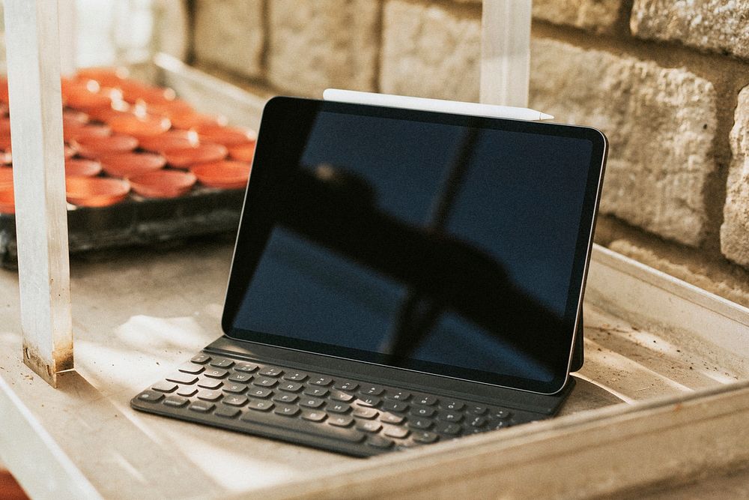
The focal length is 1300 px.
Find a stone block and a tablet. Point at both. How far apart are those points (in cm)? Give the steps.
Stone block: pixel (637, 132), depth ≈ 104.1 cm
Tablet: pixel (416, 241), depth ≈ 89.8 cm
Offset across the image ≈ 20.1 cm
Depth offset = 104.1 - 89.8 = 14.3 cm
Distance = √(offset across the image² + depth offset²) = √(20.1² + 14.3²) = 24.7 cm
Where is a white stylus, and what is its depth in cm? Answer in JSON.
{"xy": [433, 104], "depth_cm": 91.3}
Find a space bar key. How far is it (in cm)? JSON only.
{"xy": [303, 426], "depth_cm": 81.3}
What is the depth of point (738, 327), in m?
0.925
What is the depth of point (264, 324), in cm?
91.6
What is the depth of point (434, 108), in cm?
91.2
